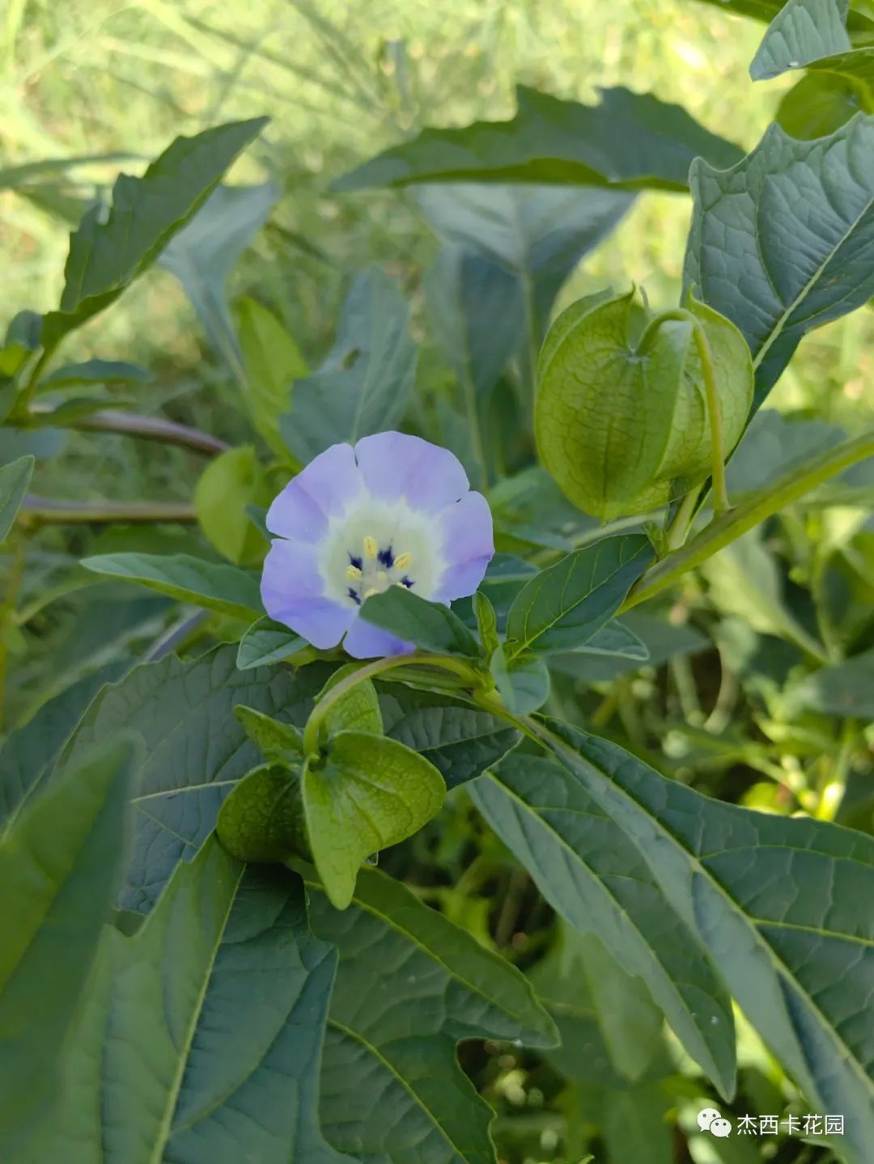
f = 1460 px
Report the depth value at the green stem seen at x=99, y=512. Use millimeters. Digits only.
285

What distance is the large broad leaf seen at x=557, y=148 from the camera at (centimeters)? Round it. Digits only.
28

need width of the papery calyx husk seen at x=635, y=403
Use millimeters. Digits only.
30

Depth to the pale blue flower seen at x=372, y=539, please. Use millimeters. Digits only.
217

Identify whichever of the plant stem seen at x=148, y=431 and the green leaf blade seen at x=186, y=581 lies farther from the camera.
plant stem

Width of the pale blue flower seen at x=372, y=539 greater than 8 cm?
No.

